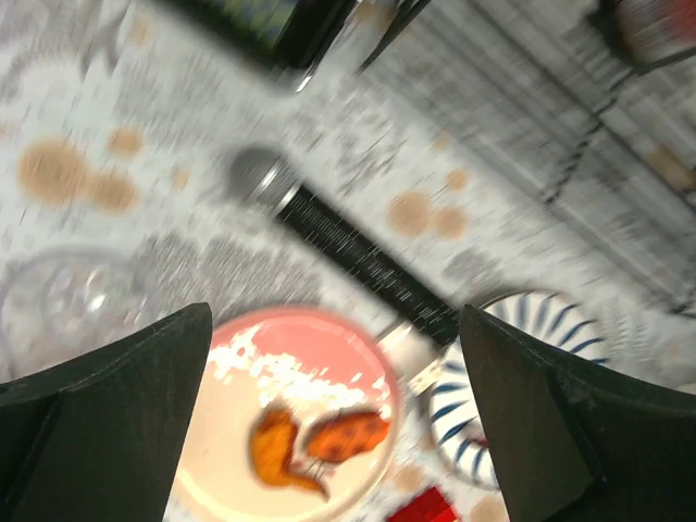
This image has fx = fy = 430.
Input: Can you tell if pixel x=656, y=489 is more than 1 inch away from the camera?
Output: Yep
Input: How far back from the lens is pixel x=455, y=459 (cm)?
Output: 40.9 centimeters
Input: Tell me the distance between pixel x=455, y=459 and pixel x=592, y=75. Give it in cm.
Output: 39.2 centimeters
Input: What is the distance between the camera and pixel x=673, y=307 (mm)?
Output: 466 millimeters
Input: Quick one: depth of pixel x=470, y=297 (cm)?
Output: 40.3 centimeters
